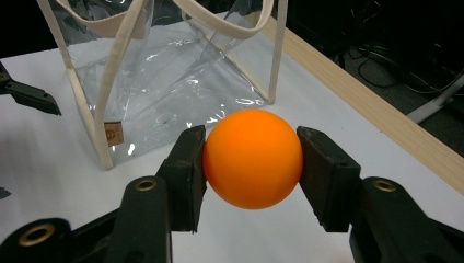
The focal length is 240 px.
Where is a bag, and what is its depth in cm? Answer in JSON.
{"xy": [173, 60], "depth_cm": 41.1}
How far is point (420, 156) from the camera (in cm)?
35.6
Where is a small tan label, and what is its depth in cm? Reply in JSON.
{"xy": [113, 127], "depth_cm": 25.6}
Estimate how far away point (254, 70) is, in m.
0.408
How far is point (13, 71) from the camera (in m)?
0.356
